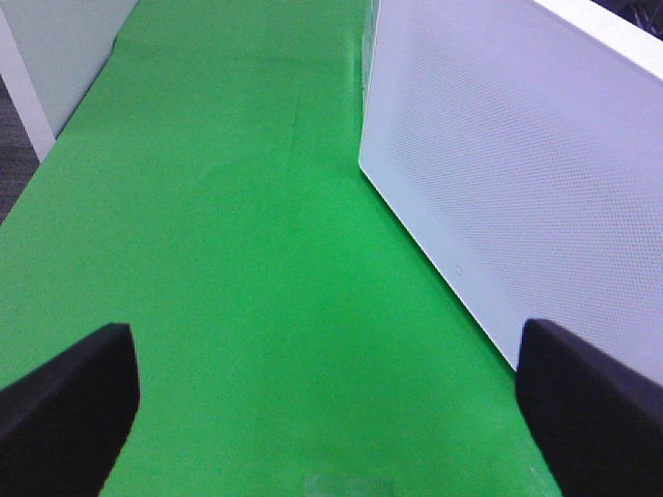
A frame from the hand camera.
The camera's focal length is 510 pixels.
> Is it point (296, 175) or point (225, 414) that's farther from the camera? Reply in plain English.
It's point (296, 175).
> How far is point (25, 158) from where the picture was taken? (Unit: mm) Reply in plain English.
1420 mm.
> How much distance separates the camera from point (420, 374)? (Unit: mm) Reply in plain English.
It's 379 mm away.
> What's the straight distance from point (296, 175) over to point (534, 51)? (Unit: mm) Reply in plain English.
Looks like 280 mm.
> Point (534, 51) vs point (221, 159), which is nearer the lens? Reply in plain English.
Point (534, 51), I think.
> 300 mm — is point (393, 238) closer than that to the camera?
no
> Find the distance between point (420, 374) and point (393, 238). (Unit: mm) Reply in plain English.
About 133 mm apart.
